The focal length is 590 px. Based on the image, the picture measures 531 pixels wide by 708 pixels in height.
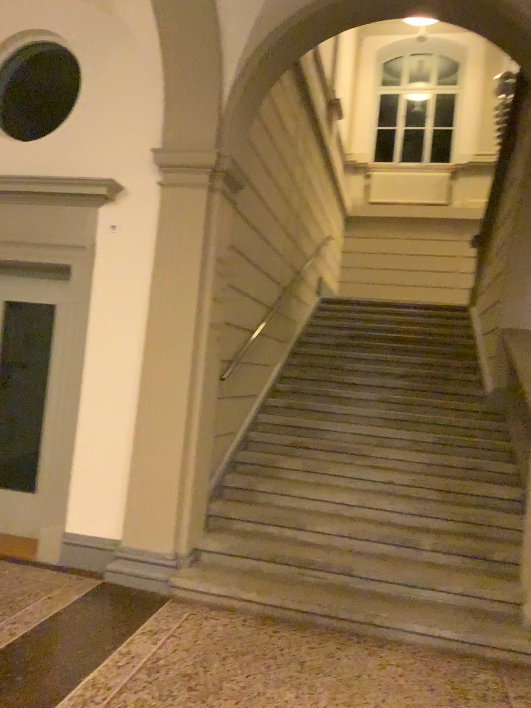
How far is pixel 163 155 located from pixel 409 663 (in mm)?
3543

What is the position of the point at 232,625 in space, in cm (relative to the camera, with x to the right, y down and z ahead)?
(-19, 164, 347)

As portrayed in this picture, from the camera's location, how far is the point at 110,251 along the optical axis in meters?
4.31

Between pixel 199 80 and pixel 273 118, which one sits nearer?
pixel 199 80

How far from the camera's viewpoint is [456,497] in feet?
14.9

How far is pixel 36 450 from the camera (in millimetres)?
4797

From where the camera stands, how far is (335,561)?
4000mm

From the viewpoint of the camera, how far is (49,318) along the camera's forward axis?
4.79m

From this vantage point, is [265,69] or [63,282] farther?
[63,282]

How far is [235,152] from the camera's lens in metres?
4.19

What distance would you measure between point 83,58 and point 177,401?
2689 millimetres

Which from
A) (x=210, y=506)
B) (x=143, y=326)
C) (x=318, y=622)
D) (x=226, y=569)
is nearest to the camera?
(x=318, y=622)

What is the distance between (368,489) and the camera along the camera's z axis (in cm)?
470

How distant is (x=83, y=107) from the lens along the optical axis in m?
4.45

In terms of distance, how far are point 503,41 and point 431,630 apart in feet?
12.5

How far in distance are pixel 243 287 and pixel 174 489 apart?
163cm

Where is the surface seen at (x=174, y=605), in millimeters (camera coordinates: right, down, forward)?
(-557, 1600, 3635)

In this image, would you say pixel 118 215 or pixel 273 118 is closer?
pixel 118 215

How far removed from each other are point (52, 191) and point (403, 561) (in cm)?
363

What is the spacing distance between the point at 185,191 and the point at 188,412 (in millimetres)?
1538

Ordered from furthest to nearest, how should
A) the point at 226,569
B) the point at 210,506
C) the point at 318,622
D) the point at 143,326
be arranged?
the point at 210,506 → the point at 143,326 → the point at 226,569 → the point at 318,622

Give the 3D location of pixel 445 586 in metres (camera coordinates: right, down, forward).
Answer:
(1.17, 1.55, 3.81)

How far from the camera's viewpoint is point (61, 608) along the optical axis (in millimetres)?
3424
